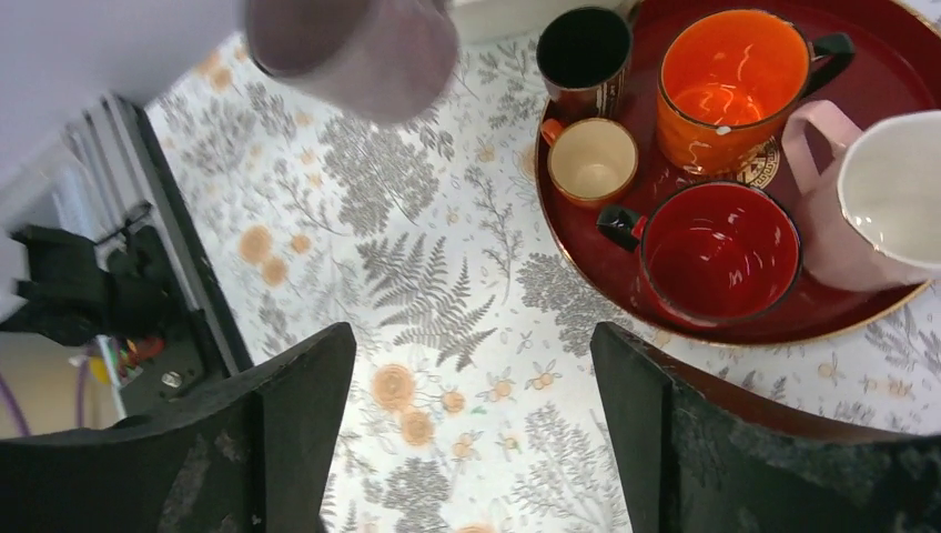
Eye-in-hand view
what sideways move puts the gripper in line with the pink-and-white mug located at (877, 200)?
right: 211 millimetres
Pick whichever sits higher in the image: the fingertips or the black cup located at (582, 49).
the black cup located at (582, 49)
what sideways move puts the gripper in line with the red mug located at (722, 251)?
right: 185 millimetres
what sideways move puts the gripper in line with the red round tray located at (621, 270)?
right: 117 millimetres
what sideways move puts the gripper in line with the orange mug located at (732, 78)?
right: 195 millimetres
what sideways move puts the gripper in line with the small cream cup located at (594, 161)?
right: 89 millimetres
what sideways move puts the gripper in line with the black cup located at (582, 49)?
right: 82 millimetres
